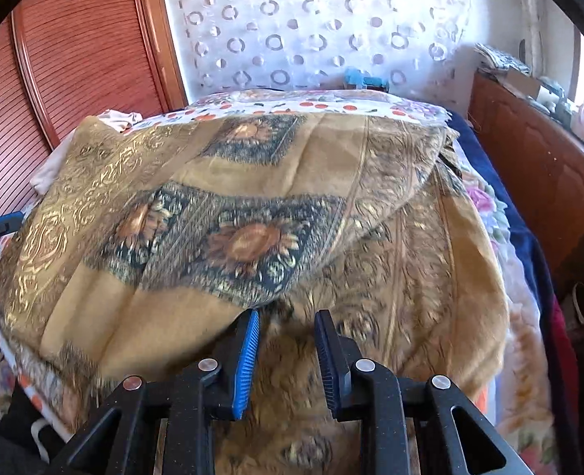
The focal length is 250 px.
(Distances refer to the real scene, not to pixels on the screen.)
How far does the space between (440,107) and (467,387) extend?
57.87 inches

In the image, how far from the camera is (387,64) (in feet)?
4.80

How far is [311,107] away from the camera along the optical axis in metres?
1.07

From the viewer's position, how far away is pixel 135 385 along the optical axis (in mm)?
59

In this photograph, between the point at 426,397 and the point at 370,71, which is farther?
the point at 370,71

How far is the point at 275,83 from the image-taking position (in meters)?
1.79

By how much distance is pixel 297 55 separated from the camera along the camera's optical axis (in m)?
1.59

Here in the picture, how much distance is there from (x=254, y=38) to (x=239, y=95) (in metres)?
0.78

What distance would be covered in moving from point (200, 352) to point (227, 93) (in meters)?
1.57

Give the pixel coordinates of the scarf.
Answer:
(222,219)

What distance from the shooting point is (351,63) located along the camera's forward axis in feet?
5.09

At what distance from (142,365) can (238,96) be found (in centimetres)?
145.7

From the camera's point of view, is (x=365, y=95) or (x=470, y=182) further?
(x=365, y=95)

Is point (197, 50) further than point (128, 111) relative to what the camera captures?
Yes

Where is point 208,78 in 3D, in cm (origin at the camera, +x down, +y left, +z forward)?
(-138.1, 70.6, 182.6)

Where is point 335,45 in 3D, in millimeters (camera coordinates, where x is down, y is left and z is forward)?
(-1406, -323, 1478)

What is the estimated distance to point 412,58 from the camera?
1.36 meters

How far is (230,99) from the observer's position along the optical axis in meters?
1.23
